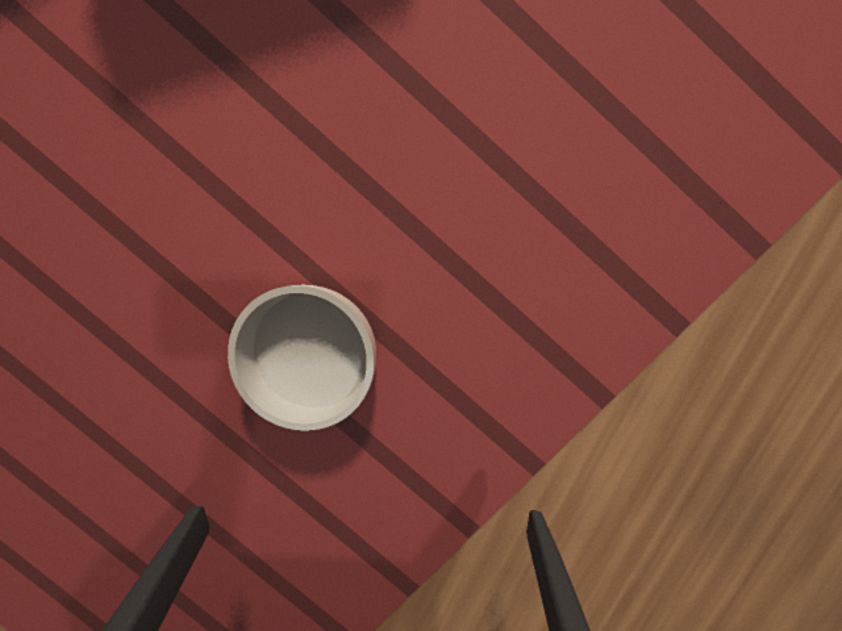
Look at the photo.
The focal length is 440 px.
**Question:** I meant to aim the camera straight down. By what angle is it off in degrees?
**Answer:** 10 deg

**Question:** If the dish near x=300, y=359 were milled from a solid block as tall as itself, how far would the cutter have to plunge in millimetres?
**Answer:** 12 mm

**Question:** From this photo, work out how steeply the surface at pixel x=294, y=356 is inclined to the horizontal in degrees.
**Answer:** 0 deg

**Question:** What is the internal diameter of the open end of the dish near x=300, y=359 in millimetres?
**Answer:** 46 mm

